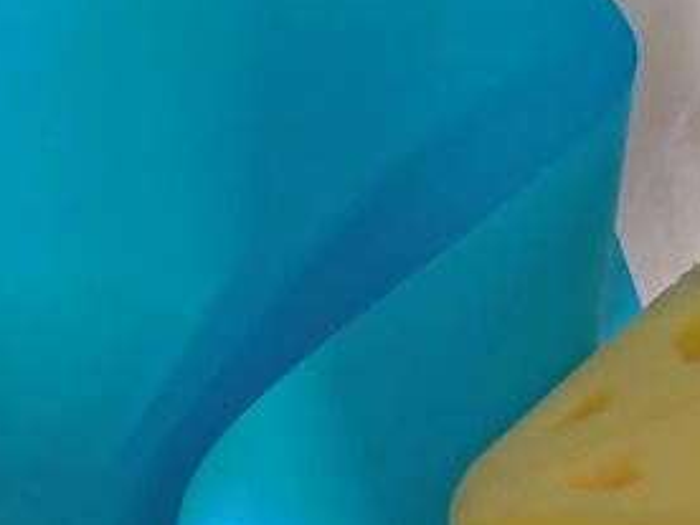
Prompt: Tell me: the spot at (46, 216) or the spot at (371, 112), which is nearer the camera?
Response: the spot at (46, 216)

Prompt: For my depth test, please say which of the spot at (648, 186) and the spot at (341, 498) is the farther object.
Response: the spot at (648, 186)

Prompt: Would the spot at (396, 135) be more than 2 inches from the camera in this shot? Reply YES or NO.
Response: YES

